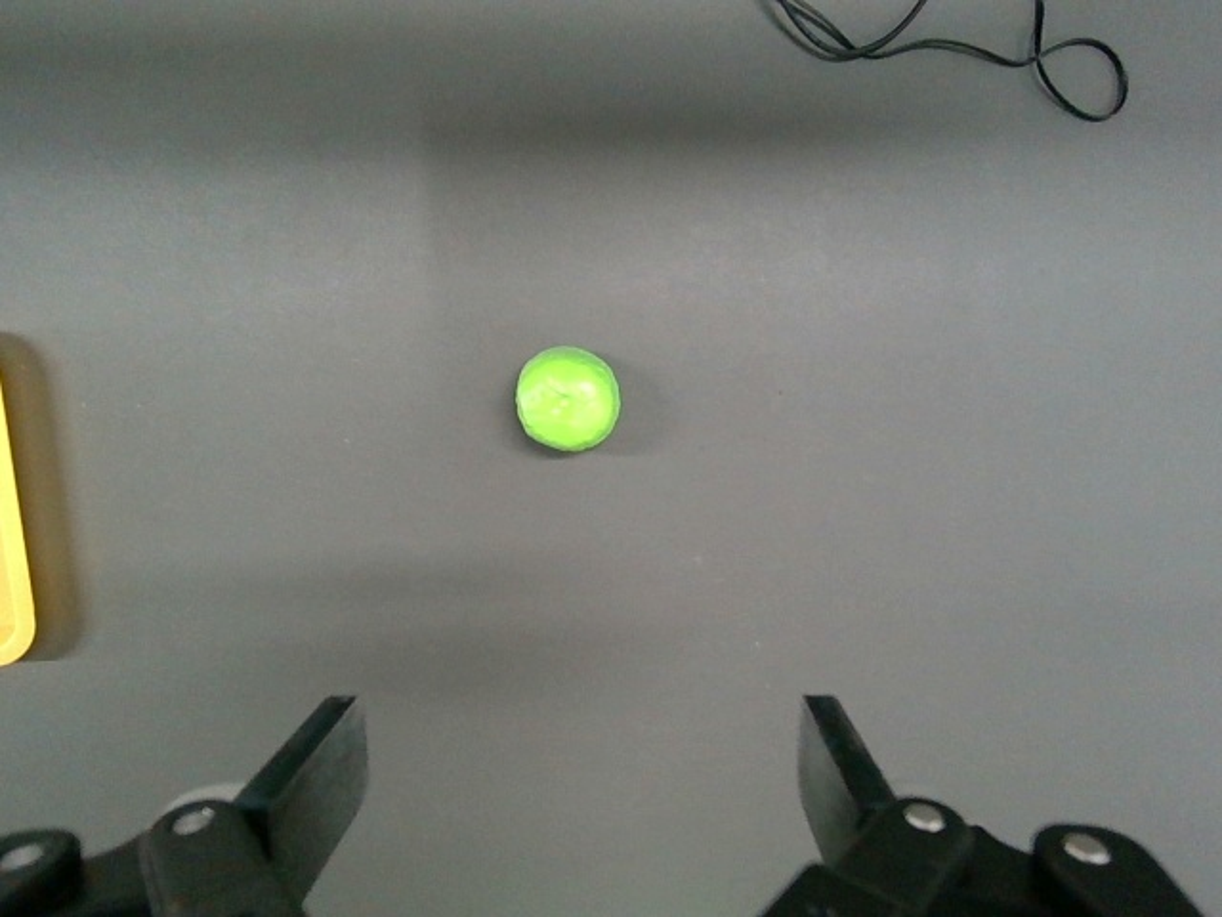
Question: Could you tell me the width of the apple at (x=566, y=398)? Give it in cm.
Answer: 7.2 centimeters

